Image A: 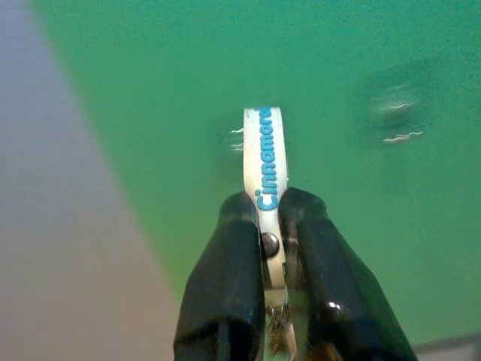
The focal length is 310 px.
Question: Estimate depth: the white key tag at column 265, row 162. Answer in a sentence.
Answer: The white key tag at column 265, row 162 is at a depth of 4.1 in.

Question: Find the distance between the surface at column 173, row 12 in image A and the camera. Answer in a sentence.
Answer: The range from the camera to the surface at column 173, row 12 in image A is 5.9 in.

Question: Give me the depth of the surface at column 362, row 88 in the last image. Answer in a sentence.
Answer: The z-distance from the camera to the surface at column 362, row 88 in the last image is 7.2 in.

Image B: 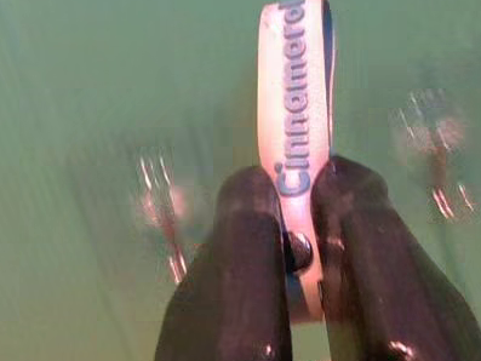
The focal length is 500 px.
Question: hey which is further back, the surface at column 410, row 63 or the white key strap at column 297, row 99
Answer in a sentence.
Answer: Between the surface at column 410, row 63 and the white key strap at column 297, row 99, the greater distance from the camera belongs to the surface at column 410, row 63.

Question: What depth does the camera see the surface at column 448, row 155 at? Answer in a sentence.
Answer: From the look of it, the surface at column 448, row 155 is 5.9 in from the camera.

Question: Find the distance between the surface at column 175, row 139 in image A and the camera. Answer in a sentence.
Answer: In camera coordinates, the surface at column 175, row 139 in image A has a depth of 7.2 in.

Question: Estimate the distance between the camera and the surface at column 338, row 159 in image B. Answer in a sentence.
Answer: Along the camera's viewing axis, the surface at column 338, row 159 in image B is 3.8 in out.

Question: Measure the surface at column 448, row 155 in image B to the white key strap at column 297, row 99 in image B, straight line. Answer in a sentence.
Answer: The Euclidean distance from the surface at column 448, row 155 in image B to the white key strap at column 297, row 99 in image B measures 3.0 in.

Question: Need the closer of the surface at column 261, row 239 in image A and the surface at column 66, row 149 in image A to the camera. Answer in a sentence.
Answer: Depth-wise, of the surface at column 261, row 239 in image A and the surface at column 66, row 149 in image A, the nearer is the surface at column 261, row 239 in image A.

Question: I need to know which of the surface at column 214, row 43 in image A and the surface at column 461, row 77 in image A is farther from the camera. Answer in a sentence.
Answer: Between the surface at column 214, row 43 in image A and the surface at column 461, row 77 in image A, the one lying at greater depth is the surface at column 461, row 77 in image A.

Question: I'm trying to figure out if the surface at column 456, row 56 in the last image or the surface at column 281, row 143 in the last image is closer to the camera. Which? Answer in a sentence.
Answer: Of the surface at column 456, row 56 in the last image and the surface at column 281, row 143 in the last image, the camera is closer to the surface at column 281, row 143 in the last image.

